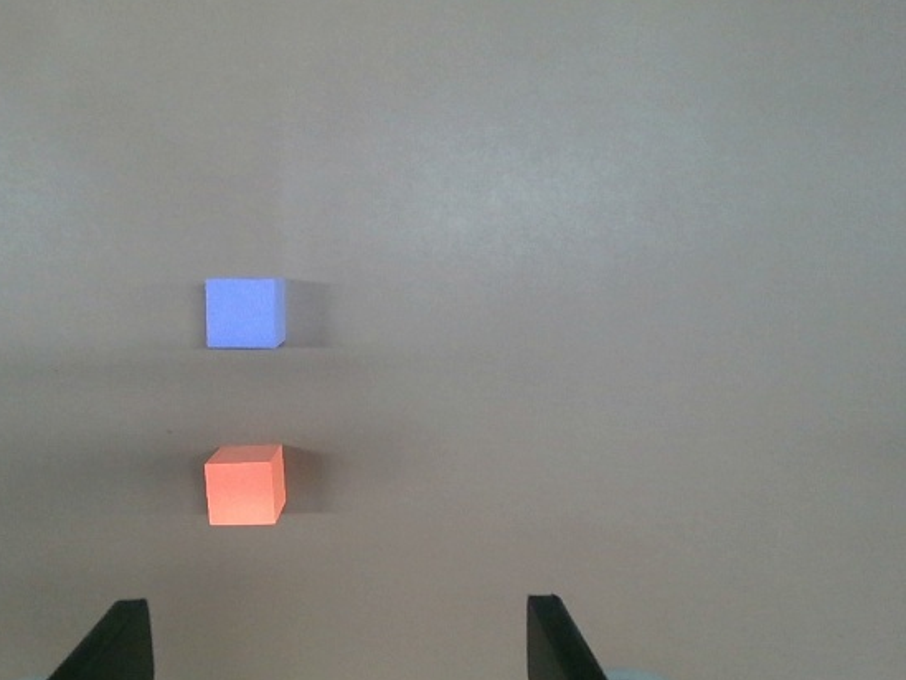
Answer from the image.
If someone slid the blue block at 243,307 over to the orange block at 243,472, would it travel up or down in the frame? down
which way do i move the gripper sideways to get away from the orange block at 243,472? right
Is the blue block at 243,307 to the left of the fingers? yes
